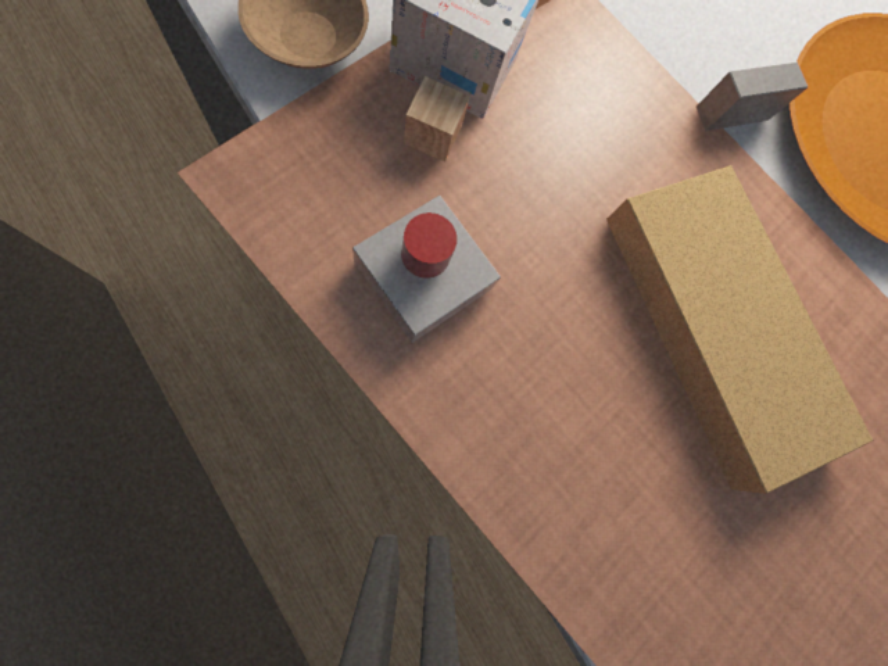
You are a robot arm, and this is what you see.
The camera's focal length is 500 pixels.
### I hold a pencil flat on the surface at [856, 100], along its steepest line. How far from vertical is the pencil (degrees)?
90

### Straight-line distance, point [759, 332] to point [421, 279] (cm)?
21.2

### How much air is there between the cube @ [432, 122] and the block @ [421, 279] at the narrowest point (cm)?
3.7

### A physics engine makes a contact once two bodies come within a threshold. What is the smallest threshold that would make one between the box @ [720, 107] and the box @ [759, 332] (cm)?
4.7

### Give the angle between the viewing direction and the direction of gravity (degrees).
15

